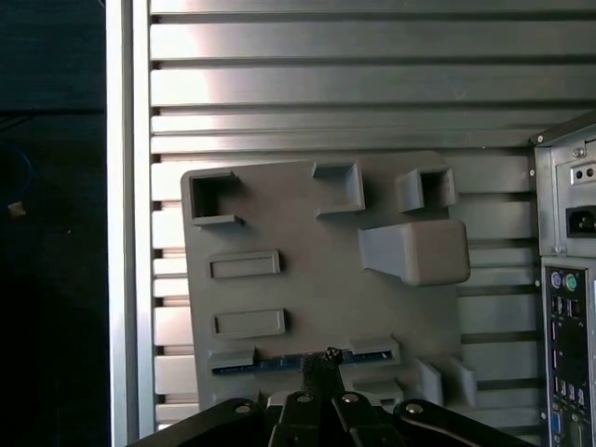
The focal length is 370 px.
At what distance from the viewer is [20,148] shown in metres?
1.104

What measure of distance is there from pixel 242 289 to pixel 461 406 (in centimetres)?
18.4

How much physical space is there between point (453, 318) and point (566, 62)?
0.242m

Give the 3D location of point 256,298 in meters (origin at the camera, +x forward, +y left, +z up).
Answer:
(0.296, 0.032, -0.056)

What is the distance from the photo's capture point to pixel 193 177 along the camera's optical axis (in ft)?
0.857

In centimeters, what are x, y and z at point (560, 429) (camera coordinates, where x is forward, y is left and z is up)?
(28.3, -20.4, -15.6)

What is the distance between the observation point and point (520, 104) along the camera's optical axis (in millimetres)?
314

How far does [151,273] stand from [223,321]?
73 millimetres

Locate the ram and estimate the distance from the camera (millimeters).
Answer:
(271, 364), 280 millimeters

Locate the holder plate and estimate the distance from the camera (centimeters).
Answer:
(317, 278), 29.8 centimeters

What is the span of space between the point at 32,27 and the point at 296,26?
1244 mm

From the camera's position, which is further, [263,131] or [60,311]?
[60,311]

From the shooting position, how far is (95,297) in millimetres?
1085

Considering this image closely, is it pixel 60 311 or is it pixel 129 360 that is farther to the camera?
pixel 60 311

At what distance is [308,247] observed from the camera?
298 millimetres

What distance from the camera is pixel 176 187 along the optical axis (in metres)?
0.304

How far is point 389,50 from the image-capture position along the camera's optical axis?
0.312m

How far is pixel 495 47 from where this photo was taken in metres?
0.315

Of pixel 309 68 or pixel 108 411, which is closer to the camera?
pixel 309 68
